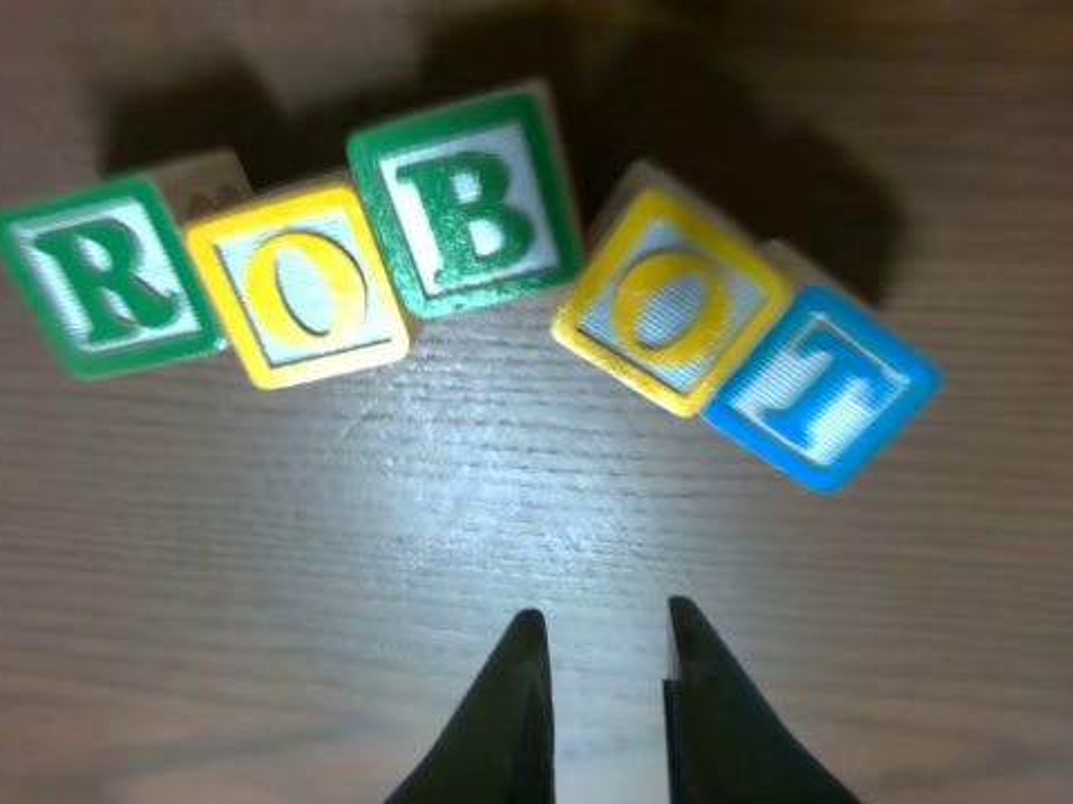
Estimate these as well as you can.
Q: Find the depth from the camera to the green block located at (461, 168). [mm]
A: 108 mm.
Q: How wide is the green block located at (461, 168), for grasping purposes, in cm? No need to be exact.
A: 3 cm.
